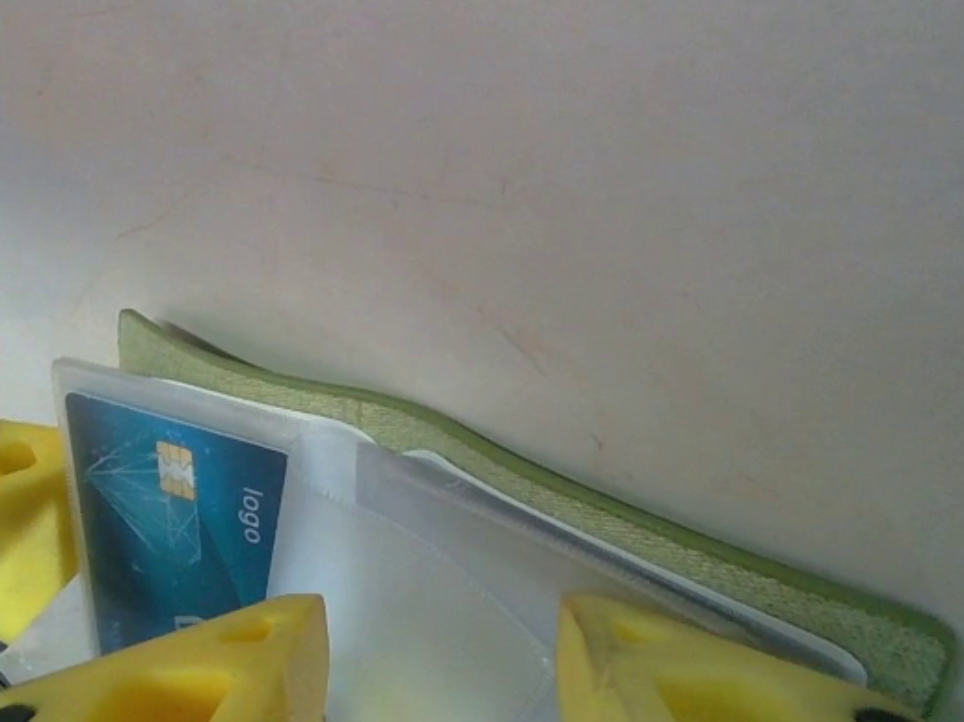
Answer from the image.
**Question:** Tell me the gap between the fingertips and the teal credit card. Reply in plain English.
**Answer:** I estimate 6.8 centimetres.

